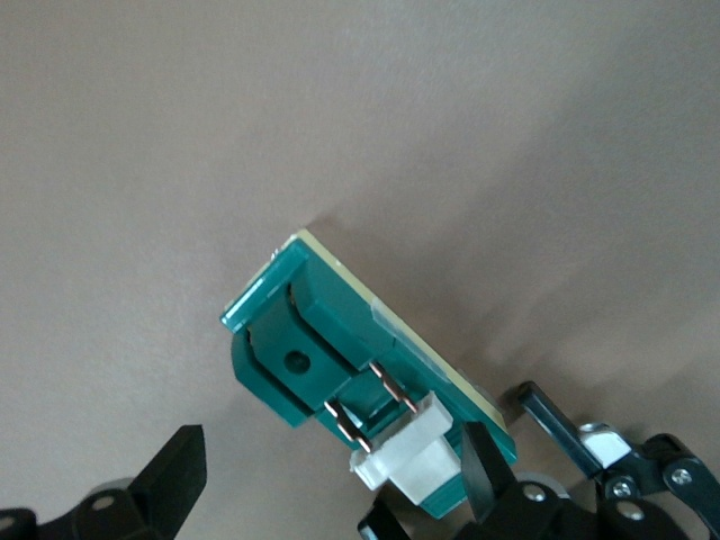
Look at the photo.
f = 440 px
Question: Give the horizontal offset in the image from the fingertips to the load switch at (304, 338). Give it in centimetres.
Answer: left: 0.8 centimeters

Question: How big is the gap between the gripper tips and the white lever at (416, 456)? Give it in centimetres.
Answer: 3.4 centimeters

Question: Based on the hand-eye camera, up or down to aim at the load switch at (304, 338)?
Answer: up

